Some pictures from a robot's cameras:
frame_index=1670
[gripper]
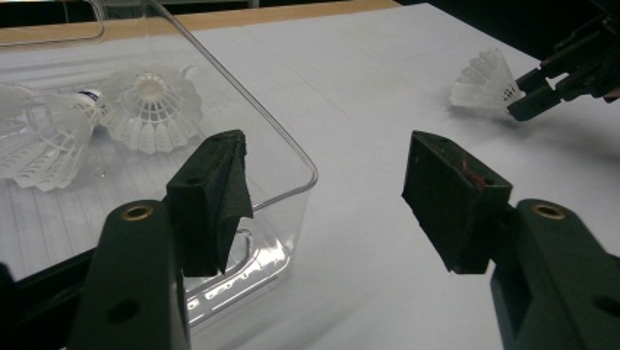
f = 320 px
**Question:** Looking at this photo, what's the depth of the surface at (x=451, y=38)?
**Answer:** It's about 509mm away.

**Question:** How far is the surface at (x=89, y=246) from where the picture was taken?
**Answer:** It's 177mm away.

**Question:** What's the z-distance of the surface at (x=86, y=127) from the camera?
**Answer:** Close to 216mm.

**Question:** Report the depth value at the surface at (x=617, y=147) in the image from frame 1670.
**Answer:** The depth is 347mm.

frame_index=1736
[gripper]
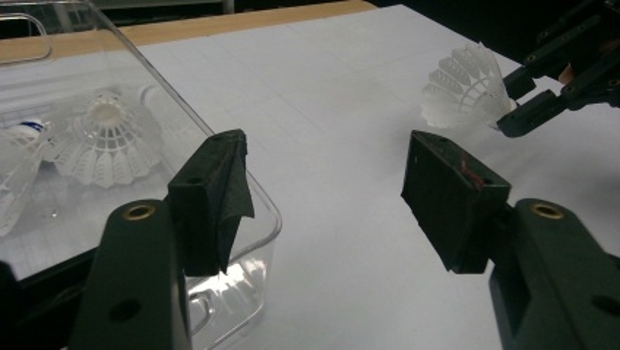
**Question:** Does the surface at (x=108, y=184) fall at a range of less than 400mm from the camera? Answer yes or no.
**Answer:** yes

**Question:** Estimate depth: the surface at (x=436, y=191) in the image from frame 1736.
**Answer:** Roughly 92mm.

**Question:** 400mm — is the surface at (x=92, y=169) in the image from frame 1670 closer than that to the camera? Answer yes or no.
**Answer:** yes

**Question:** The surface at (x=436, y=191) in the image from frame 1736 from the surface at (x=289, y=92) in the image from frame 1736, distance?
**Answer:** Somewhere around 268mm.

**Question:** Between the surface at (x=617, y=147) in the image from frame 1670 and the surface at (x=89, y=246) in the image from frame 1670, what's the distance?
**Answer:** The distance is about 499mm.

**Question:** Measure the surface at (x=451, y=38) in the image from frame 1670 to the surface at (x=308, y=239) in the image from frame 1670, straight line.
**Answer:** 464mm

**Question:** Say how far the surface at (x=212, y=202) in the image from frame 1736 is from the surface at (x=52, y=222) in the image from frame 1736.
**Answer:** Looks like 173mm.

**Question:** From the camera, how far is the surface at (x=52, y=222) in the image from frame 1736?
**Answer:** That's 189mm.

